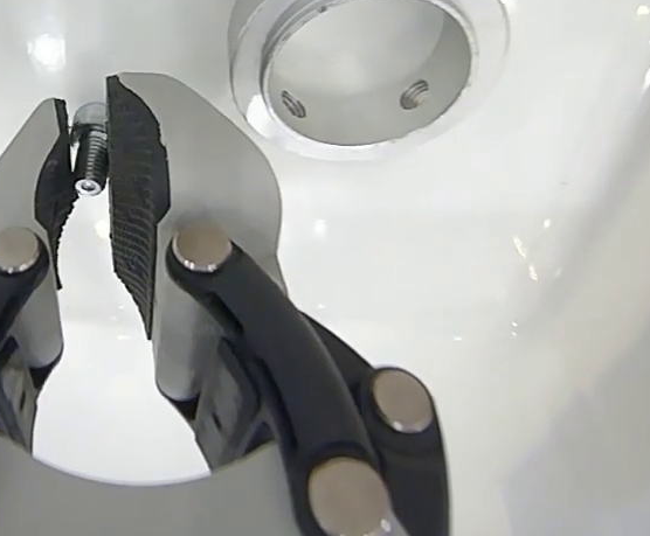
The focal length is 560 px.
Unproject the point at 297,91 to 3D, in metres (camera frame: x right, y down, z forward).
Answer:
(-0.005, -0.037, 0.121)

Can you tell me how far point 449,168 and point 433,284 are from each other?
2.09 inches

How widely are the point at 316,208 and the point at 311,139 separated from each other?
43 mm

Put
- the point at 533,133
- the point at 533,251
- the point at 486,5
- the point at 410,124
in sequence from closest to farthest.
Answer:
1. the point at 486,5
2. the point at 410,124
3. the point at 533,133
4. the point at 533,251

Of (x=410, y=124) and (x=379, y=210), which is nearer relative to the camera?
(x=410, y=124)

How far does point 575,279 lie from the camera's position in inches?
7.69

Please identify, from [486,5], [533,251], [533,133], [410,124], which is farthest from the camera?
[533,251]

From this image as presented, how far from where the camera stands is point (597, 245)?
18.1cm

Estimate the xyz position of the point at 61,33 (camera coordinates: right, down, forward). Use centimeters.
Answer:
(-5.4, -4.7, 10.3)

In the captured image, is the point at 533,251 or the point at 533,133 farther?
the point at 533,251

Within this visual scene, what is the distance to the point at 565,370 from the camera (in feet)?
0.724

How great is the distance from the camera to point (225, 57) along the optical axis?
114 mm

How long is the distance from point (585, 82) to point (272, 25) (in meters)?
0.073

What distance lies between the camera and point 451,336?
0.226 metres

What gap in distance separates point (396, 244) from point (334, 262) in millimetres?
19

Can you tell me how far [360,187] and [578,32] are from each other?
0.196ft

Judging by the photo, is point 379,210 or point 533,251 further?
point 533,251

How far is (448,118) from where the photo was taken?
0.391ft

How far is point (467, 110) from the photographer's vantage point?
0.118 m

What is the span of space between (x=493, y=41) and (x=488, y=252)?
86 millimetres

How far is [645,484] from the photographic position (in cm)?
18.6

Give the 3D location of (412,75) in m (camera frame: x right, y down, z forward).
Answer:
(0.018, -0.039, 0.122)

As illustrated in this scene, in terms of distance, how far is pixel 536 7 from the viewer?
0.115 metres
